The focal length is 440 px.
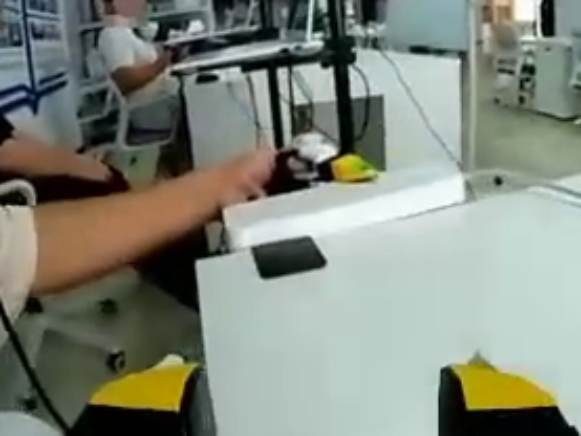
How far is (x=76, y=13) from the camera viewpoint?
4058mm

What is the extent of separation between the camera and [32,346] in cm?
121.6

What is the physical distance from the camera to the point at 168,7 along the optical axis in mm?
4194

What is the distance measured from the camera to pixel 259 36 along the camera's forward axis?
3.843 ft

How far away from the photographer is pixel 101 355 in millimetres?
1344

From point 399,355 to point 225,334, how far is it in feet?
0.35

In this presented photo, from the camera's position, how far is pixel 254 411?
208mm

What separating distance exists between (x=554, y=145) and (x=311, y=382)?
3386mm

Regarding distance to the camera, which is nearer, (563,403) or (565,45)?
(563,403)

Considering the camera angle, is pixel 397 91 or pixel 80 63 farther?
pixel 80 63

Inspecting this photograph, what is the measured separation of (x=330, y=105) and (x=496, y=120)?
264.6 cm

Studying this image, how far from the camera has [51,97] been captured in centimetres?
323.8

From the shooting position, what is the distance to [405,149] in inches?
75.59

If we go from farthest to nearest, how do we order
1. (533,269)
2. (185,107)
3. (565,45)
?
(565,45) > (185,107) > (533,269)

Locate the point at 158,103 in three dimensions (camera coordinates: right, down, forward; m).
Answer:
(-0.663, -0.554, 2.077)

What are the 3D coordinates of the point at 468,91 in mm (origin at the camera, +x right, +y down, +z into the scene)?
(930, -653, 2109)

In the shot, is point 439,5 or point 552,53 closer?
point 439,5

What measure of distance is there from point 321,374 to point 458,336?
83mm

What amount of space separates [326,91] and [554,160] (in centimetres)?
187.1

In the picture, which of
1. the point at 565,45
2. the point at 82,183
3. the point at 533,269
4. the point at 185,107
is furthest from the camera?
the point at 565,45

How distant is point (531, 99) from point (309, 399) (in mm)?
4690

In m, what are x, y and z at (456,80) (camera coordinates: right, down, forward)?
(0.757, -0.622, 1.853)

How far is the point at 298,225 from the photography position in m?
0.38
